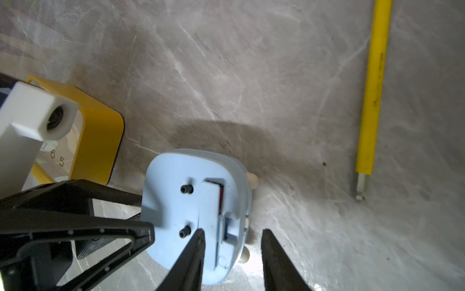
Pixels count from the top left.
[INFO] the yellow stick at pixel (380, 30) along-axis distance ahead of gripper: 7.1 centimeters
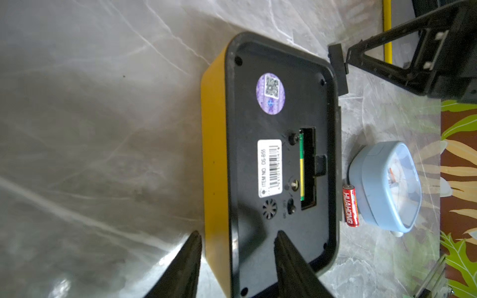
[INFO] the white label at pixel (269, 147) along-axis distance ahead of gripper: 2.7 centimeters
